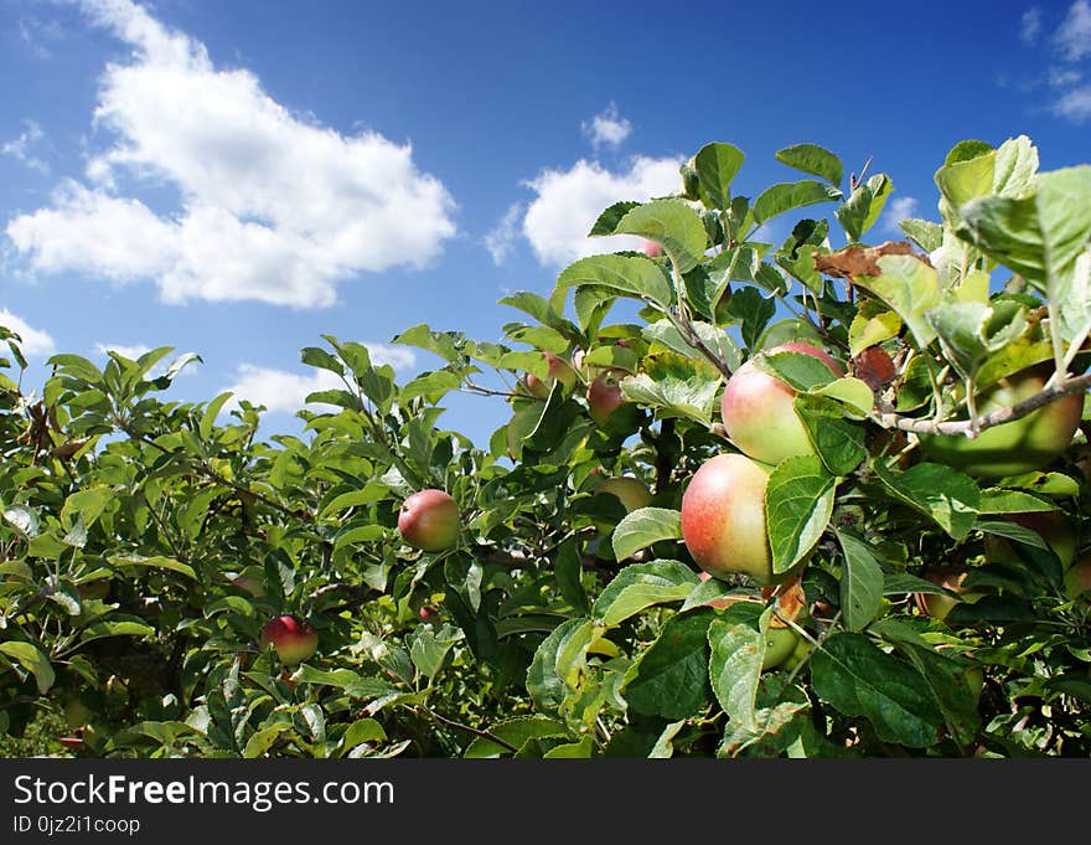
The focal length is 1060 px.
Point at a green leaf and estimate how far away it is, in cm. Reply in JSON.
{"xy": [875, 690], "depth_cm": 57.7}
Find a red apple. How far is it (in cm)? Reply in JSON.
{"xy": [728, 518], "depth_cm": 56.0}
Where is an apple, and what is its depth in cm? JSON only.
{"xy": [1013, 434], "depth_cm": 51.8}
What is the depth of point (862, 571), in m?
0.550
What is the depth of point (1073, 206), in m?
0.409
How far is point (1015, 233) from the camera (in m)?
0.416
